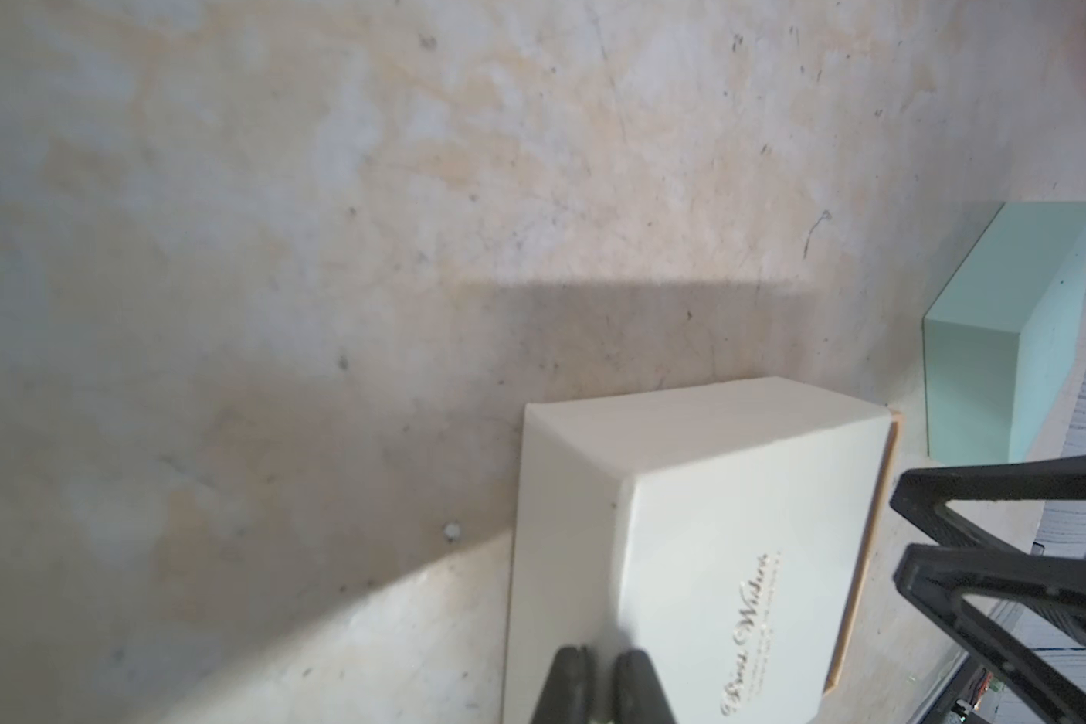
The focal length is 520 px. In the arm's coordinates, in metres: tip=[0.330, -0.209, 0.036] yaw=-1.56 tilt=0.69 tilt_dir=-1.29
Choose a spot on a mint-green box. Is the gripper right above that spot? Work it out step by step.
Mint-green box: at (1002, 324)
Going straight down, the gripper lands at: (538, 612)
Gap right in the image ≈ 0.208 m
Gap up in the image ≈ 0.031 m
Image right, in the arm's axes = (cos(yaw), sin(yaw)) = (cos(-1.56), sin(-1.56)) = (0.011, -1.000)
Image up, in the arm's axes = (-sin(yaw), cos(yaw)) = (1.000, 0.011)
Move = gap right × image right + gap up × image up = 0.208 × (0.011, -1.000) + 0.031 × (1.000, 0.011) = (0.033, -0.208) m
Target = tip + move = (0.330, -0.209) + (0.033, -0.208) = (0.363, -0.417) m
Distance to move = √(0.033² + (-0.208)²) = 0.211 m
Lined up (within 0.02 m)? 0.211 ≥ 0.02, so no
